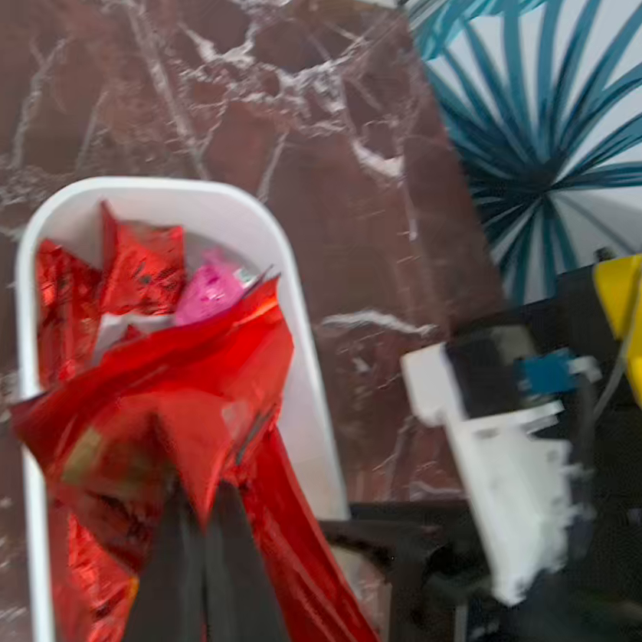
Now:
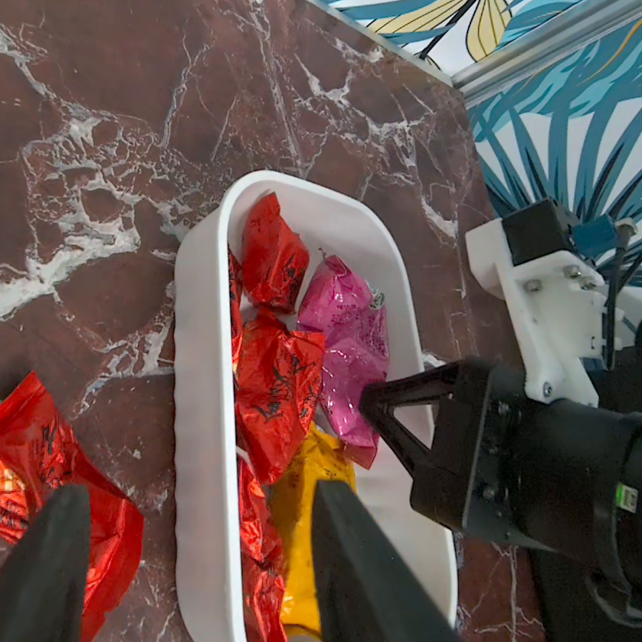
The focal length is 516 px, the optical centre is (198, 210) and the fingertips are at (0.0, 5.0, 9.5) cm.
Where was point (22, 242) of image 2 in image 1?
out of view
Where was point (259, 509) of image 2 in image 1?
[93, 553]
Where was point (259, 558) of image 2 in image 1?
[96, 605]
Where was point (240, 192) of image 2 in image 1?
[51, 212]
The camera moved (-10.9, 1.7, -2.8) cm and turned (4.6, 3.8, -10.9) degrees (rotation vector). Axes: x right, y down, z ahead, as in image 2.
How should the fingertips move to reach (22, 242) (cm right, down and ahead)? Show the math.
Same point in image 1: out of view, so can't triangulate
Estimated depth ≈ 27.0 cm
Right of the camera = (x - centre x) * depth / focal length = (22 - 198) * 27.0 / 516 = -9.2 cm
Down from the camera = (y - centre y) * depth / focal length = (242 - 210) * 27.0 / 516 = 1.7 cm
From the fingertips = (right, down, depth) - fingertips = (-9.2, 1.7, 27.0) - (0.0, 5.0, 9.5) = (-9.2, -3.3, 17.5) cm
Between the fingers? no
